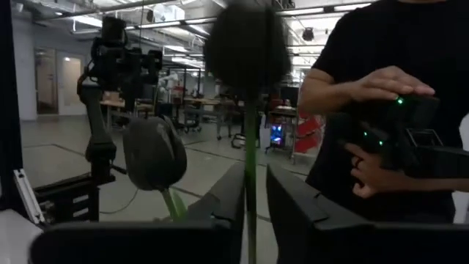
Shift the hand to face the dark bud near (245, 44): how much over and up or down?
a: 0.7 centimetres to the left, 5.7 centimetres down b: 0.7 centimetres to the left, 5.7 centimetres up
b
